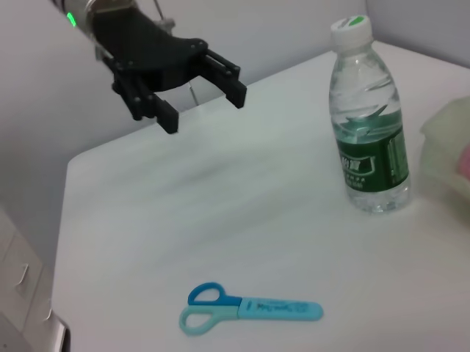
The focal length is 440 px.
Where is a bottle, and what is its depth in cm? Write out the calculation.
Position in the image: (364, 99)
Edges: (348, 18), (384, 211)
Apparent span = sqrt((384 - 348)**2 + (211 - 18)**2) = 196 px
Actual span ~ 17.5 cm
Distance from the camera = focal length * actual span / apparent span = 440 * 17.5 / 196 = 39.3 cm
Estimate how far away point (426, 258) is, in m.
0.36
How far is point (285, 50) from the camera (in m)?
0.84
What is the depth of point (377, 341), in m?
0.31
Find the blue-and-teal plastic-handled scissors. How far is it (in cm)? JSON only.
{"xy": [228, 307], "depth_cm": 37.1}
